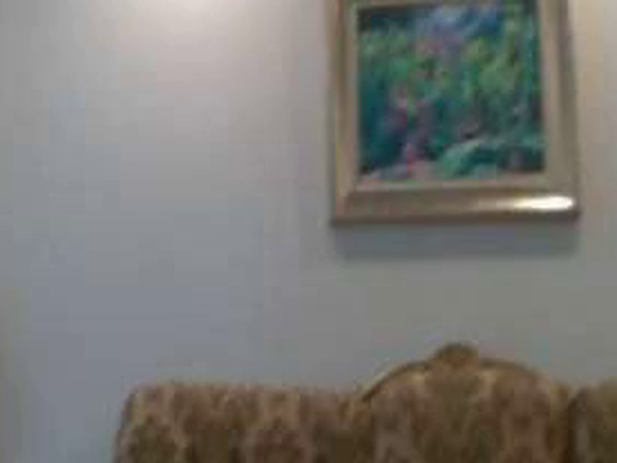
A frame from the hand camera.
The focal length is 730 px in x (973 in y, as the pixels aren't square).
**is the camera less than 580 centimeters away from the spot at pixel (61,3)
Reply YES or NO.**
YES.

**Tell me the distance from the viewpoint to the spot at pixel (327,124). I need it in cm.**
Roughly 243.0 centimeters from the viewpoint.

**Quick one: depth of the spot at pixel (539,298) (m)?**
Estimated at 2.332 meters.

